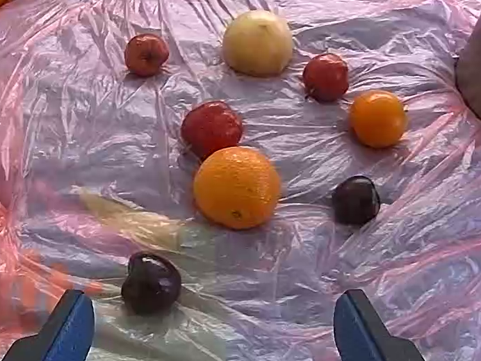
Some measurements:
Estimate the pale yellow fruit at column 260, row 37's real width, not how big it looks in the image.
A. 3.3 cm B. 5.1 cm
B
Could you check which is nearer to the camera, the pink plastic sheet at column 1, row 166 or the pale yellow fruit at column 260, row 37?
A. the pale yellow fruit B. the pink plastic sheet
B
